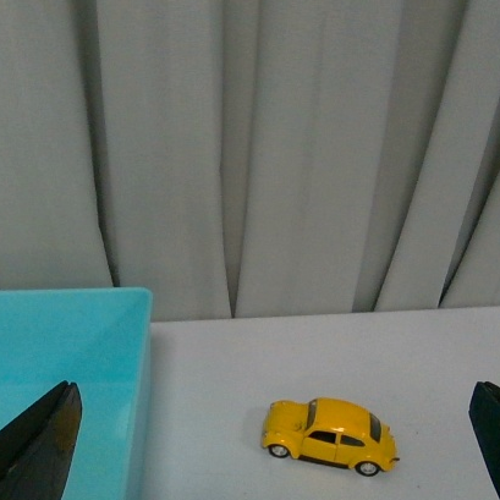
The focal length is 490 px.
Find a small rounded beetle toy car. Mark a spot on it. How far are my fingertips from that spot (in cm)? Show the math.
Where the fingertips would meet: pixel (266, 383), depth ≈ 10.2 cm
Small rounded beetle toy car: pixel (328, 432), depth ≈ 37.3 cm
Forward = object depth − fingertip depth = 37.3 − 10.2 = 27.1 cm
Right of the fingertips ≈ 7.1 cm
Down from the fingertips ≈ 9.4 cm
Straight-line distance = √(forward² + right² + down²) = √(27.1² + 7.1² + 9.4²) = 29.5 cm
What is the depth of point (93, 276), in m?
0.50
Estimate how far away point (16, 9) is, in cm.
35.9
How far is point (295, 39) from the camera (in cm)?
38.3
